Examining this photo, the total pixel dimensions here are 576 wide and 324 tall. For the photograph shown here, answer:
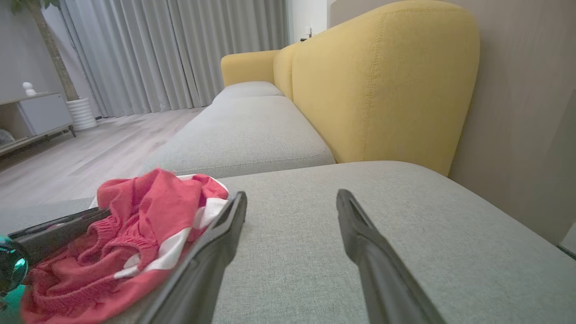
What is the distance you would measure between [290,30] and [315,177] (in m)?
3.274

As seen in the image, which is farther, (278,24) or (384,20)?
(278,24)

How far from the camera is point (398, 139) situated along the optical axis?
56.3cm

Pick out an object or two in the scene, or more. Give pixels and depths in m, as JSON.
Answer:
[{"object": "garment", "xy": [135, 224], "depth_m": 0.229}, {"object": "wall", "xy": [521, 113], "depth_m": 0.460}, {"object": "yellow backrest", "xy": [382, 85], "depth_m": 0.507}]

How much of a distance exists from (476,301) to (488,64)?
1.953 feet

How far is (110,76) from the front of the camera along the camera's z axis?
3.087 metres

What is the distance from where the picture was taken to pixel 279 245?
25.0 centimetres

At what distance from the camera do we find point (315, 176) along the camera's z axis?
408 millimetres

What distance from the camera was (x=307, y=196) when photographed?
337mm

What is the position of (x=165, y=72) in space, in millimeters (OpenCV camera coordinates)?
(-1787, -1568, 3183)

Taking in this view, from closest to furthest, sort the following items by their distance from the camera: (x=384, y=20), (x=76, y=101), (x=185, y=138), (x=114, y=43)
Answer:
(x=384, y=20) < (x=185, y=138) < (x=76, y=101) < (x=114, y=43)

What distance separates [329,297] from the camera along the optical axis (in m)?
0.195

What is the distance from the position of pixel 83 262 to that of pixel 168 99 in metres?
3.774

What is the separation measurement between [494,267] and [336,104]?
1.885ft

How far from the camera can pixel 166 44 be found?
3027mm

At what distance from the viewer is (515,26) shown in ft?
1.439

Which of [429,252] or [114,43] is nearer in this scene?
[429,252]

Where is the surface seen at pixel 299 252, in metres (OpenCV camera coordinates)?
(0.011, 0.078, 0.239)
